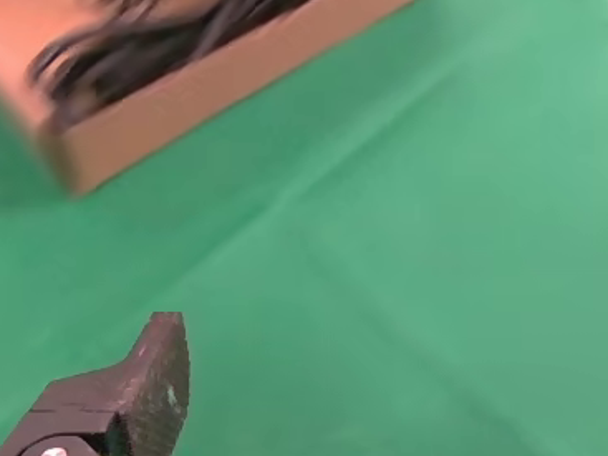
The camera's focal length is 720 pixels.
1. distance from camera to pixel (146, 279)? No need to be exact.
324mm
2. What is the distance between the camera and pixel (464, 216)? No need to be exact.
345mm
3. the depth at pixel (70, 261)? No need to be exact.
326mm
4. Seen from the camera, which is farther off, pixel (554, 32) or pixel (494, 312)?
Pixel (554, 32)
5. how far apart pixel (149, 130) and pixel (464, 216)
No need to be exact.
152mm
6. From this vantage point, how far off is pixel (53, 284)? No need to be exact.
321mm
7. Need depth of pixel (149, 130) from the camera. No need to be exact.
342mm
